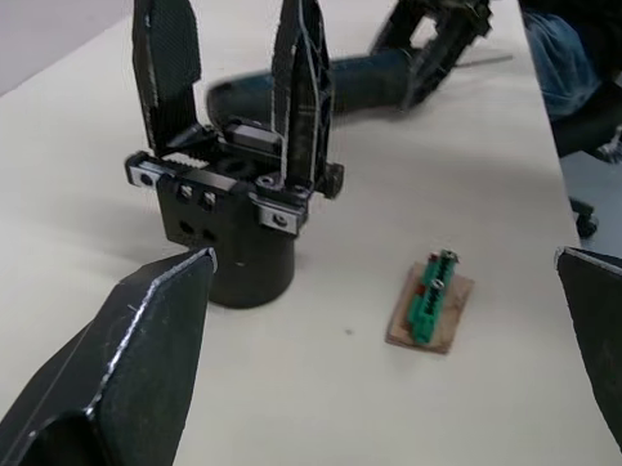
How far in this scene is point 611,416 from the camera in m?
0.081

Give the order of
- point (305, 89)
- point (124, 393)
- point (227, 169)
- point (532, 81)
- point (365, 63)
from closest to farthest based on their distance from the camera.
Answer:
point (124, 393) < point (305, 89) < point (227, 169) < point (365, 63) < point (532, 81)

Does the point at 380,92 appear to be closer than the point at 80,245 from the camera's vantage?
No

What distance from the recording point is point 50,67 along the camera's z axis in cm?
41.0

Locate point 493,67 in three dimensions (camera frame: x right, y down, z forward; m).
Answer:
(0.160, -0.145, 0.435)

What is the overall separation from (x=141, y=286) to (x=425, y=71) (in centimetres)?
31.2

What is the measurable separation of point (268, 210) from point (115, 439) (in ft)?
0.437

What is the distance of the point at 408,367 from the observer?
0.684ft

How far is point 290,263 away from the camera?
233 millimetres

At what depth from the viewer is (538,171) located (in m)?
0.317

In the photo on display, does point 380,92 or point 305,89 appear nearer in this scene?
point 305,89

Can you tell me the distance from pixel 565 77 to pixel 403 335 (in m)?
0.879

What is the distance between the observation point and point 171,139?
8.29 inches

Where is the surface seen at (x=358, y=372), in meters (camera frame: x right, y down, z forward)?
(0.019, 0.057, 0.207)

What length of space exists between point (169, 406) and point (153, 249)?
0.188 m

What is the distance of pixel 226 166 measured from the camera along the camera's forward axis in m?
0.213

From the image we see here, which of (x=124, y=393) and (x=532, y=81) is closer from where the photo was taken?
(x=124, y=393)

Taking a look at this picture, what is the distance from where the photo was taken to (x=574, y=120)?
969 millimetres

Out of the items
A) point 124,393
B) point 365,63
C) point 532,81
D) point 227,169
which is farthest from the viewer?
point 532,81

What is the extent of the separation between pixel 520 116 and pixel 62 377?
0.374 meters

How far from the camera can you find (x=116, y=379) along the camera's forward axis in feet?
0.210

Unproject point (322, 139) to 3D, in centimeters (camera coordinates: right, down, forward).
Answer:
(0.4, -3.4, 18.8)

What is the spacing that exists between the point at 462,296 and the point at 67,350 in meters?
0.196
